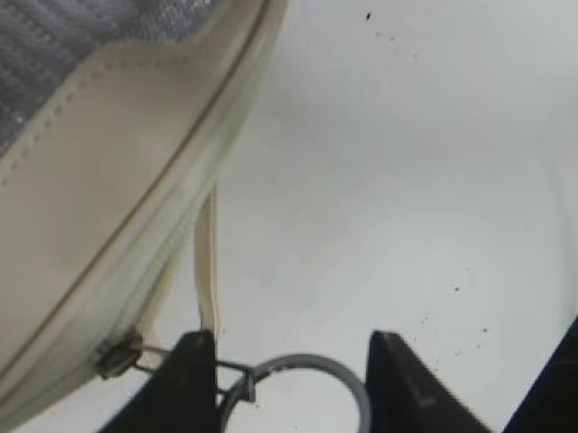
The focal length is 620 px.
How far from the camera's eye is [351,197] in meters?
0.296

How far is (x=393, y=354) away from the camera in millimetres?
105

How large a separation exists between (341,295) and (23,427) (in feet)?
0.506

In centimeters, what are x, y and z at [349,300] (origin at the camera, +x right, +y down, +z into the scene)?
(2.9, 4.0, 30.1)

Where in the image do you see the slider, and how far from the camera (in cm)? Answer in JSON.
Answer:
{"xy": [118, 361], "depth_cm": 25.5}

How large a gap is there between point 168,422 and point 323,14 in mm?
236

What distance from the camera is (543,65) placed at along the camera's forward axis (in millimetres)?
310

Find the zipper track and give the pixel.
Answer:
(215,137)

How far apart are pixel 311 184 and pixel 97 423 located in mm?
146

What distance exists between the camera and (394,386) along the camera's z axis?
3.76 inches

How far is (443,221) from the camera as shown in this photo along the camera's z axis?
307 millimetres

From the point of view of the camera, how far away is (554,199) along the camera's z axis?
31.8cm

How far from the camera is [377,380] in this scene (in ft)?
0.338

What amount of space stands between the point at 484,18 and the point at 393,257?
122 mm

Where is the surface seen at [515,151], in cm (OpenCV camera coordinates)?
(11.1, -3.2, 31.1)

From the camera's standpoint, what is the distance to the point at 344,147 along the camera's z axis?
29.4 cm
